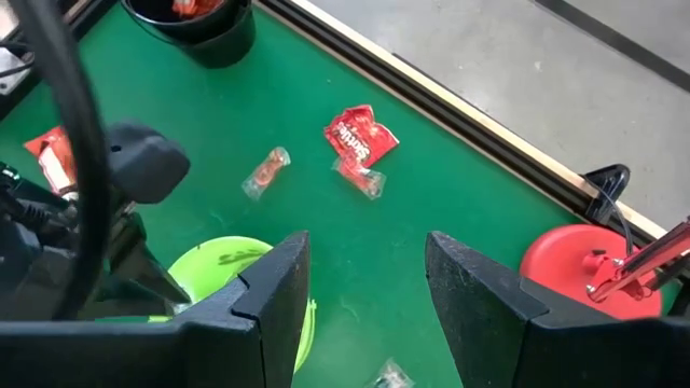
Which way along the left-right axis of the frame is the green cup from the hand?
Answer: left
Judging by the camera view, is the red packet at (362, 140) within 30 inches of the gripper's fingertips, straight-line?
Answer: yes
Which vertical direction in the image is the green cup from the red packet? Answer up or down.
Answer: down
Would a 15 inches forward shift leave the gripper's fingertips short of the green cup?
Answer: no
